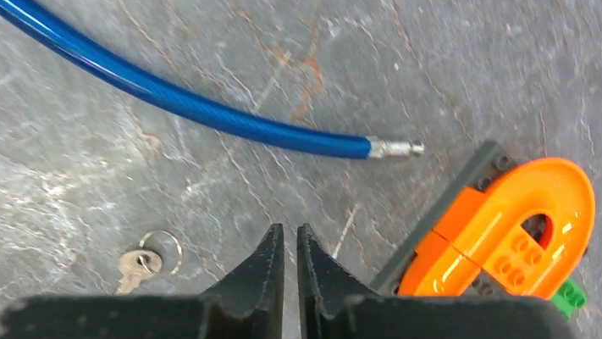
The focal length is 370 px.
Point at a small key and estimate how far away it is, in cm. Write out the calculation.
Position in the image: (140, 263)
Endpoints: (123, 255), (141, 281)
Span in the image = sqrt((141 - 123)^2 + (281 - 255)^2) = 32 px
Real span: about 1.6 cm
Depth = focal length * real span / span in the image = 370 * 1.6 / 32 = 18.5 cm
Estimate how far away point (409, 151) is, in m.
0.204
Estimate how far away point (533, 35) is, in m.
0.204
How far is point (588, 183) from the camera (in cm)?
21.3
